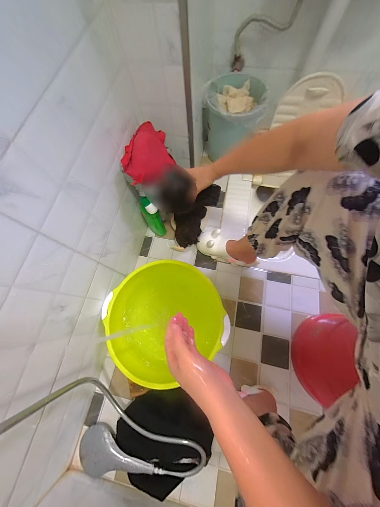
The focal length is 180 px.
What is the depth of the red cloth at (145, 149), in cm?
55.8
